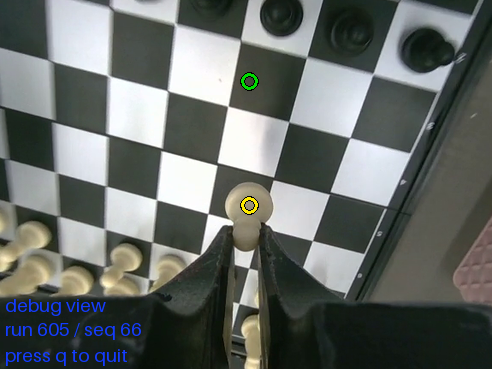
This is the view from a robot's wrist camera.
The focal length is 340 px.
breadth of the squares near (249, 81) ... 3cm
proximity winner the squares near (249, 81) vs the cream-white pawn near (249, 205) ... the cream-white pawn
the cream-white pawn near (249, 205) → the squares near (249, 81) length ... 8cm
